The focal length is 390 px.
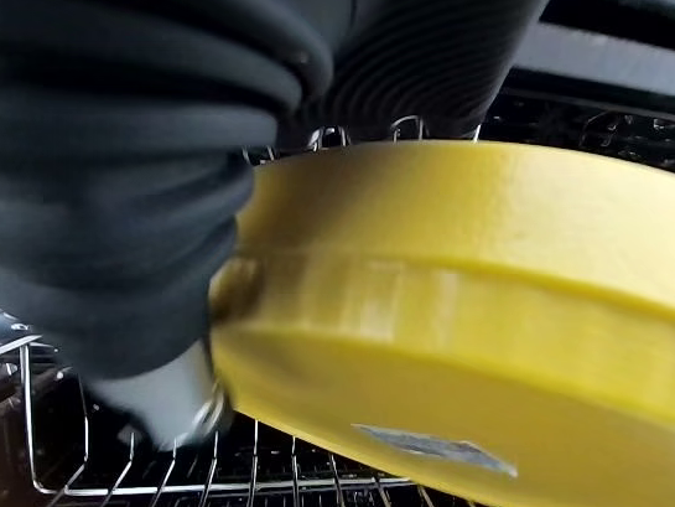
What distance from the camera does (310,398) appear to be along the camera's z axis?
0.434ft

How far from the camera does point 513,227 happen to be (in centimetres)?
7.0

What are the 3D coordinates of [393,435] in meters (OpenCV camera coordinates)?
(0.020, 0.066, 0.138)

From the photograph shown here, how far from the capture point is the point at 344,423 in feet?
0.495

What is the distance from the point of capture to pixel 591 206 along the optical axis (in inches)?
2.67

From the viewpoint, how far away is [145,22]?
0.162ft

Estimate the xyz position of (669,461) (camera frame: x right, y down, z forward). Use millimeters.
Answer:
(73, 46, 82)

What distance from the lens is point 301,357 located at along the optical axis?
0.321ft

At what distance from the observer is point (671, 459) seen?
8.1cm

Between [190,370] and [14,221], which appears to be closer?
[14,221]

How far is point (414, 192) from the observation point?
0.242 feet

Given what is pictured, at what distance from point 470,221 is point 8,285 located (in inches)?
3.22

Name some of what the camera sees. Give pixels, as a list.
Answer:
- rack (274, 502)
- yellow dish (523, 327)

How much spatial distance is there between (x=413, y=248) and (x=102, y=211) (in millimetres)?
47

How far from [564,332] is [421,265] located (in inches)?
0.99

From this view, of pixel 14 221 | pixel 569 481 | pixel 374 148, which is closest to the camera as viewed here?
pixel 14 221

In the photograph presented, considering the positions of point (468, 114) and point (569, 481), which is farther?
point (569, 481)

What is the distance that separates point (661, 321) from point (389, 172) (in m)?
0.053
